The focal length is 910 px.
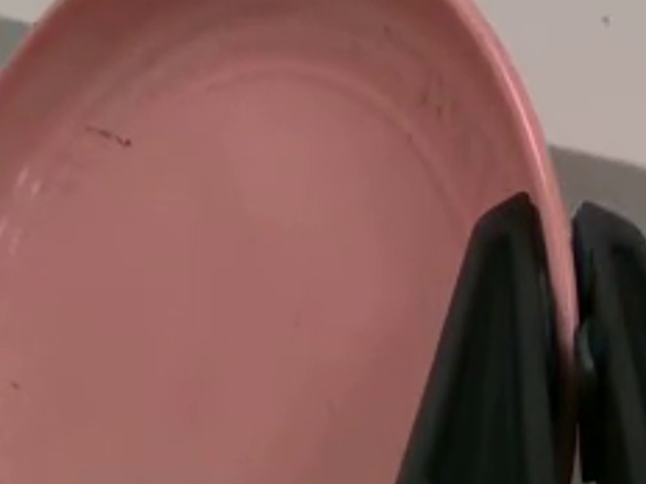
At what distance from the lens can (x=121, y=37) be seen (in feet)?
0.589

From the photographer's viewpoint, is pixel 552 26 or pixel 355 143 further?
pixel 552 26

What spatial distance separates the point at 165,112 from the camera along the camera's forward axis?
179 millimetres

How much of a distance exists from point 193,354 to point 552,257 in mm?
87

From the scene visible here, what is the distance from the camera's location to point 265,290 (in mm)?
162

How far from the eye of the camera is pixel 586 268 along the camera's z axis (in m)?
0.102

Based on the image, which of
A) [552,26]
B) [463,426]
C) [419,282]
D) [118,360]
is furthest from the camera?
[552,26]

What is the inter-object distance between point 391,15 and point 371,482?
72mm

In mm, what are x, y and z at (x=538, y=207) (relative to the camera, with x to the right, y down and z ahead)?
(26, -4, 108)

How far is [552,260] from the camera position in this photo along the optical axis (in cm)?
10.2

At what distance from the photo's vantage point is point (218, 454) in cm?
16.3

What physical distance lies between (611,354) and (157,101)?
11.5 centimetres

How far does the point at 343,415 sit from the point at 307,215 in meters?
0.034

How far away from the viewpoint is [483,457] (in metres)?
0.081

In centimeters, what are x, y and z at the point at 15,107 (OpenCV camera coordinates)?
(-5.8, -2.6, 19.0)

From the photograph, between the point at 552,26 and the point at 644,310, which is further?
the point at 552,26

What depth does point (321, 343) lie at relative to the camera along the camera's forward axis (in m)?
0.152

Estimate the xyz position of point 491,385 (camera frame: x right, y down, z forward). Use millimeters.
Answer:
(16, 14, 87)

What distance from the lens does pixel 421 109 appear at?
14.0 centimetres

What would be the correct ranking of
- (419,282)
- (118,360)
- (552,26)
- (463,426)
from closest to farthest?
(463,426)
(419,282)
(118,360)
(552,26)

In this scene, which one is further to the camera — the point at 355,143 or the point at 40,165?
the point at 40,165

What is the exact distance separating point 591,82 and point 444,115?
0.526 feet
